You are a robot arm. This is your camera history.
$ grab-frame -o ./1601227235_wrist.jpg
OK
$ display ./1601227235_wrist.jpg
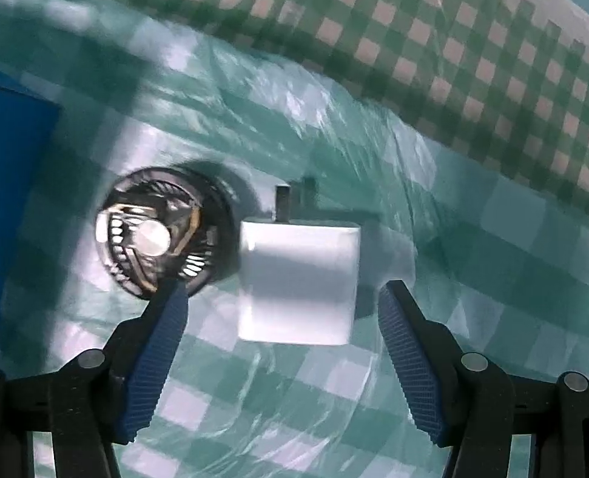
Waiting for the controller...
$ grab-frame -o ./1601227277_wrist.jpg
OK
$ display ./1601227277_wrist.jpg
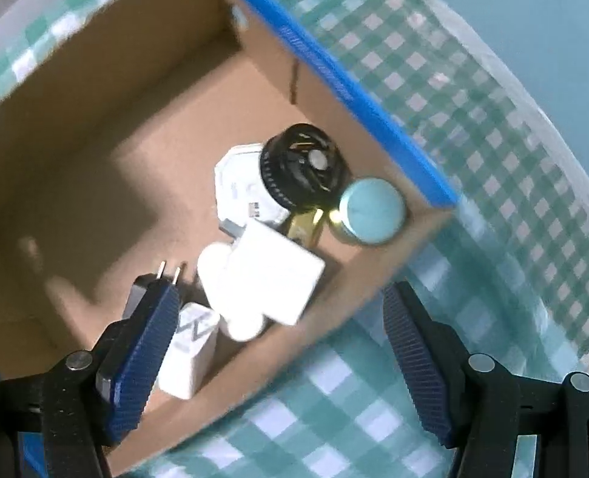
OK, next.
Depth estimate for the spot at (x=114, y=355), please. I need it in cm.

7.8 cm

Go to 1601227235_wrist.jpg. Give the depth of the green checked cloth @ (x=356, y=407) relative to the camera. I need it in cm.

18.3 cm

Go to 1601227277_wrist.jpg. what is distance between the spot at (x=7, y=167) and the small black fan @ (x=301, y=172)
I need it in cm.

22.4 cm

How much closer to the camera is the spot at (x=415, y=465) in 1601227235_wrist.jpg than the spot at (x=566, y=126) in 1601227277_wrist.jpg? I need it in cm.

37.1 cm

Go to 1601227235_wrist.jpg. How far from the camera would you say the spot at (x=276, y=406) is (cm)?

18.4 cm

